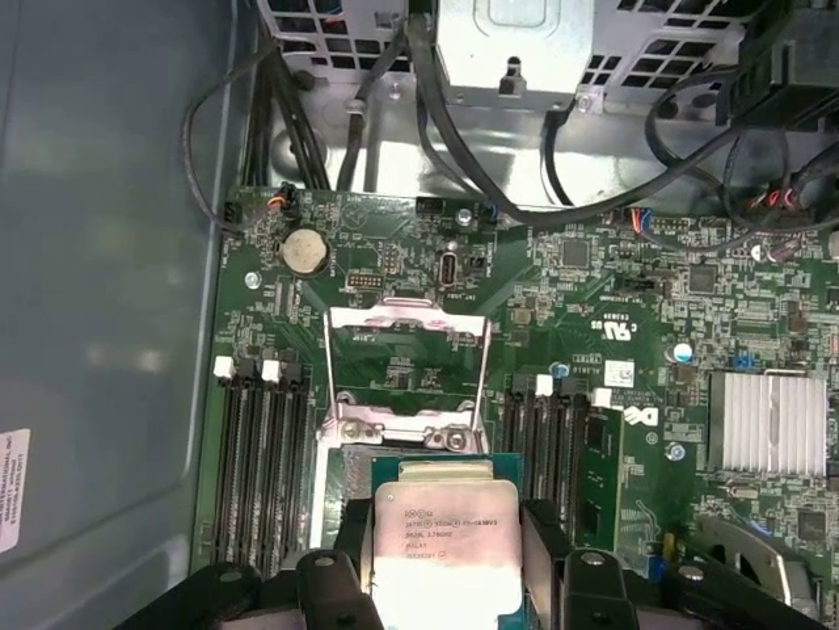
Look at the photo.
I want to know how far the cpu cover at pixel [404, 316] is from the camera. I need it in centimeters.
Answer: 23.5 cm
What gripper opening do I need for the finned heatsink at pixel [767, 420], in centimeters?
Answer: 4.8 cm
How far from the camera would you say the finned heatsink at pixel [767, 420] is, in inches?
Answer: 8.7 in
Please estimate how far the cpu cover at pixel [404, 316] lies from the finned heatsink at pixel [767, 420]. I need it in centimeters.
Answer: 16.2 cm
